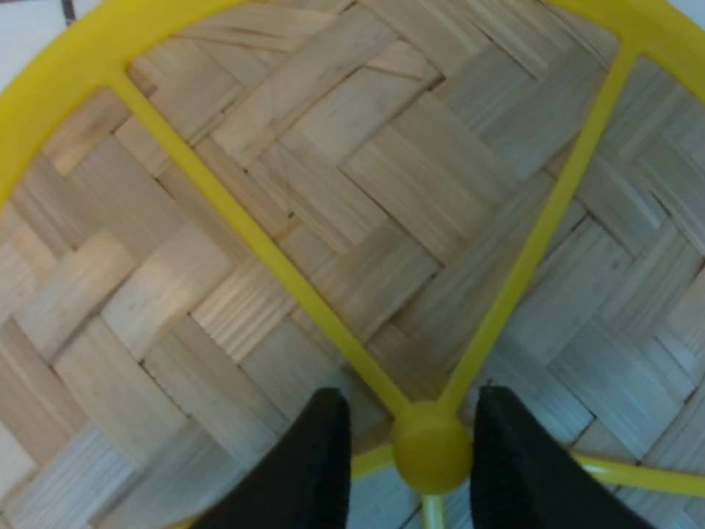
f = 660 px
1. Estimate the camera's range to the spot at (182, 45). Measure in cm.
approx. 14.1 centimetres
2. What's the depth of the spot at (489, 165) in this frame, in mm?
approx. 133 millimetres
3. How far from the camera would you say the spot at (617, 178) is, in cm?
approx. 13.6 centimetres
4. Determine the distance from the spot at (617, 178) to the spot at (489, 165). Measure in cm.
approx. 2.8 centimetres
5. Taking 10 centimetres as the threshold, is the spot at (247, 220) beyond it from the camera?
yes
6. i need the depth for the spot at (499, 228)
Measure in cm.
approx. 13.0 centimetres
